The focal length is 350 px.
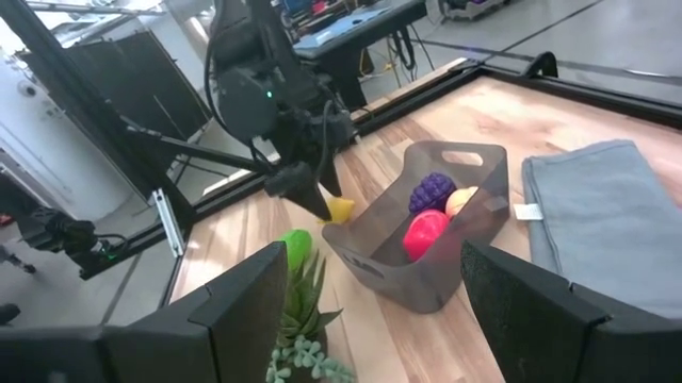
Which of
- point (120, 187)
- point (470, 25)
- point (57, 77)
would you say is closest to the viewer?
point (57, 77)

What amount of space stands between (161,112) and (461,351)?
4631 mm

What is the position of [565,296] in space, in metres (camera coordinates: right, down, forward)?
(0.043, 0.020, 0.067)

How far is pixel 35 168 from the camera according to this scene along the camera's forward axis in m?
3.468

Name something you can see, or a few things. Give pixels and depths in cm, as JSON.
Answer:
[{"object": "red fruit", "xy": [424, 233], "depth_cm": 36.9}]

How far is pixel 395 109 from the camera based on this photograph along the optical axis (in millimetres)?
766

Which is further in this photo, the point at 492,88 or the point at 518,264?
the point at 492,88

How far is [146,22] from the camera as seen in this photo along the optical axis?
4297 millimetres

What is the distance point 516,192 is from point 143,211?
3675mm

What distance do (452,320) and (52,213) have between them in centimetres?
80.5

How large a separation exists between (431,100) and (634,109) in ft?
1.239

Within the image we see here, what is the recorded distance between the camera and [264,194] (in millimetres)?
740

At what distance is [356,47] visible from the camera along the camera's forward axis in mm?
1110

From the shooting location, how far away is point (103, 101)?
629 mm

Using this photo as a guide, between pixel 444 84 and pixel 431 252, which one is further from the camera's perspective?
pixel 444 84

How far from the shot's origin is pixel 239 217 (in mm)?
702

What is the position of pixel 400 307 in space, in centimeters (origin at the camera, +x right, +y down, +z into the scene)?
(6.1, 12.2, 36.5)

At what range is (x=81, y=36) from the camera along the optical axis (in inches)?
154.23
